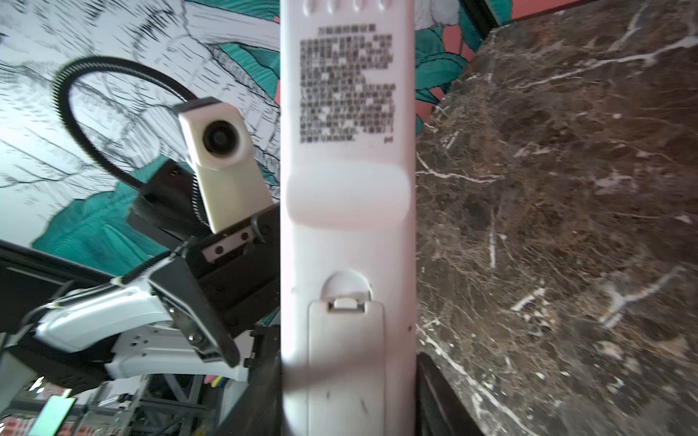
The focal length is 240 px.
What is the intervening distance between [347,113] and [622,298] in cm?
30.0

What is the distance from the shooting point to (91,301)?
0.289 metres

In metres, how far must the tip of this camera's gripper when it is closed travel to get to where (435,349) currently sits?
0.286

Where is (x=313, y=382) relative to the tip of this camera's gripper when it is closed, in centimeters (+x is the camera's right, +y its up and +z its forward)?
(-0.8, 1.0, -2.6)

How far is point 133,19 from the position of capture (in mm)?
439

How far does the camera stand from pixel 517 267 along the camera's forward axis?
0.296m

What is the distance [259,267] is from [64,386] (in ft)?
1.190

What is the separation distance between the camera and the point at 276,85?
53.5 centimetres

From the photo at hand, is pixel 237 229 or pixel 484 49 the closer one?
pixel 237 229

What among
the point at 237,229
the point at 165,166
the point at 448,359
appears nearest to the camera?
the point at 237,229

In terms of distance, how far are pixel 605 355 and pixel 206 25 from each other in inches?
28.36

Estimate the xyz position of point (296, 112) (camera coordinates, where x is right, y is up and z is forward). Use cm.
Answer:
(-1.5, 3.1, 7.2)

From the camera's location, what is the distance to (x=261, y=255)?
7.49 inches

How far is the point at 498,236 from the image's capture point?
33.1 centimetres

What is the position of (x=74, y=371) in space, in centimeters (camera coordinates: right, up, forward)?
(-34.6, -17.2, 31.0)

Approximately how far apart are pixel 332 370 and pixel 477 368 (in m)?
0.288

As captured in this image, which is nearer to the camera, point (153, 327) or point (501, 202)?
point (501, 202)

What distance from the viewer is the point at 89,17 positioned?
1.394ft

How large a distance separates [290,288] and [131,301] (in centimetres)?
31.2

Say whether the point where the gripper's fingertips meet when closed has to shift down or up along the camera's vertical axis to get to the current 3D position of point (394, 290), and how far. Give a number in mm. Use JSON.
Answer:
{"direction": "up", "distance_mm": 33}

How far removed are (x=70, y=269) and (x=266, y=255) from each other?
0.743 meters

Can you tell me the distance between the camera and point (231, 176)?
0.561 ft

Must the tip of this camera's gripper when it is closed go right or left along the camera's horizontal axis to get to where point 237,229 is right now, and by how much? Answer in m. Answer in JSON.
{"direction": "left", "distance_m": 0.079}

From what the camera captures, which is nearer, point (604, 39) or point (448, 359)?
point (448, 359)

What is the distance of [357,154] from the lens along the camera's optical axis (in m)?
0.071

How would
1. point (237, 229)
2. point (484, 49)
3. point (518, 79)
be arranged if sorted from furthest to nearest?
point (484, 49) > point (518, 79) > point (237, 229)

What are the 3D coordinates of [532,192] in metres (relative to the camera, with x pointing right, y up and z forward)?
(0.244, 0.041, 0.321)
